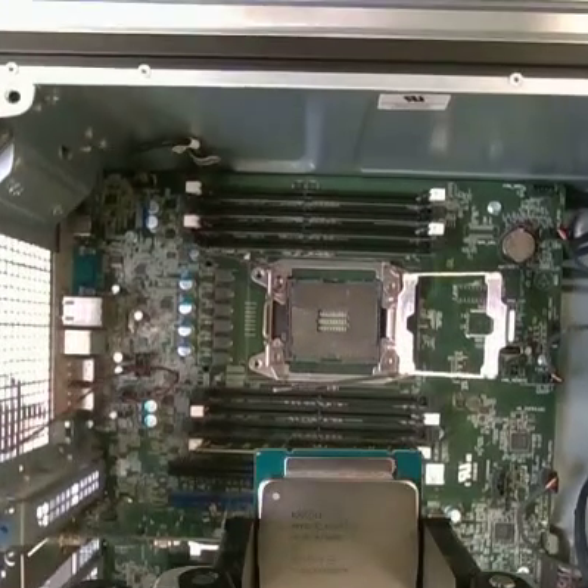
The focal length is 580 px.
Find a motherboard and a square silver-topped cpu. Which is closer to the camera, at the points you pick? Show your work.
Motherboard: at (283, 310), depth ≈ 36.8 cm
Square silver-topped cpu: at (336, 537), depth ≈ 15.8 cm
Depths: 15.8 < 36.8
Closer: square silver-topped cpu
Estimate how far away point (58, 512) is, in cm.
30.5
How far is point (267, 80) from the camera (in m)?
0.216
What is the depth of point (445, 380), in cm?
37.0
